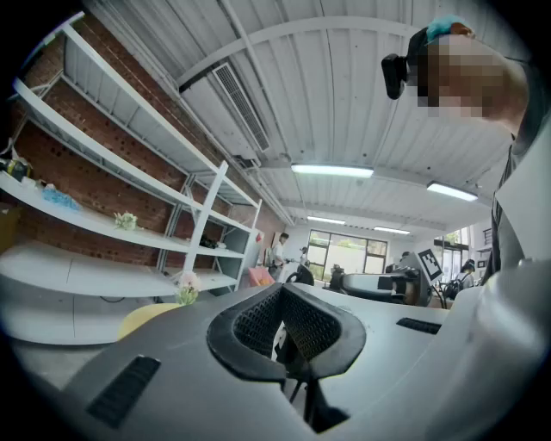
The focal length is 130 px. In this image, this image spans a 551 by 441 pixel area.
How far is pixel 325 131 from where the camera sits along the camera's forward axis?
157.0 cm

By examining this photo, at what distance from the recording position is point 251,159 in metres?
2.117

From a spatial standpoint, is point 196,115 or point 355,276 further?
point 196,115

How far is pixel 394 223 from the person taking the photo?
3227 millimetres

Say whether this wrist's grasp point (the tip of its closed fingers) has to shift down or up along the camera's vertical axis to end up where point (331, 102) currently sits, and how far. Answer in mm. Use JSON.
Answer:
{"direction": "up", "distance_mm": 1418}

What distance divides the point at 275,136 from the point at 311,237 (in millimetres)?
4848

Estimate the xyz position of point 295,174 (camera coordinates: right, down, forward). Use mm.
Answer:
(372, -1012, 2772)

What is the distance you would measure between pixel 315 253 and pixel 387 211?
3.438 m

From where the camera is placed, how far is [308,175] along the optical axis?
2.730 meters

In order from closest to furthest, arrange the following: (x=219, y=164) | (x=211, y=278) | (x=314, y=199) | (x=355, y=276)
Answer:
1. (x=355, y=276)
2. (x=211, y=278)
3. (x=219, y=164)
4. (x=314, y=199)

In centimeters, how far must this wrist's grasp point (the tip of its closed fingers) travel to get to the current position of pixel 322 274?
602.3

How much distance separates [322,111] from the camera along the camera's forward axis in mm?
1299

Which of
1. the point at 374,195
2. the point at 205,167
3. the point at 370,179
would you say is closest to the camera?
the point at 205,167

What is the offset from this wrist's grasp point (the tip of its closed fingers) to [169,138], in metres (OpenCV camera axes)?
(-0.963, -0.769, 0.713)

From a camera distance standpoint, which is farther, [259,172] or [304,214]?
[304,214]

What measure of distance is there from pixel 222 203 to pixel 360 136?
8.100 ft

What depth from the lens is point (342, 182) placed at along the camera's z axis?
2626 mm

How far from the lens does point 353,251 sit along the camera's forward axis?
5191 millimetres

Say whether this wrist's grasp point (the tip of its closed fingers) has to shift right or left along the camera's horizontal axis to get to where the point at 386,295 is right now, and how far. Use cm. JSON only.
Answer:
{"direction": "right", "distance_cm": 14.6}

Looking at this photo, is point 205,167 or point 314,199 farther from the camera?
point 314,199

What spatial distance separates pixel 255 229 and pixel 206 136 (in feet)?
5.657

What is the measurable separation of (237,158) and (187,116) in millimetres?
1092

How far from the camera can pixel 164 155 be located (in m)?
1.112

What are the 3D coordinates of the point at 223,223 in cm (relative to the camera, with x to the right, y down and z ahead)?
(-97.0, 5.9, 217.7)

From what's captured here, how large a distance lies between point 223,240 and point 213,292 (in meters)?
0.949

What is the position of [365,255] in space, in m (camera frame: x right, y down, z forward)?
(3.764, 1.535, 4.967)

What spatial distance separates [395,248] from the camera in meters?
4.554
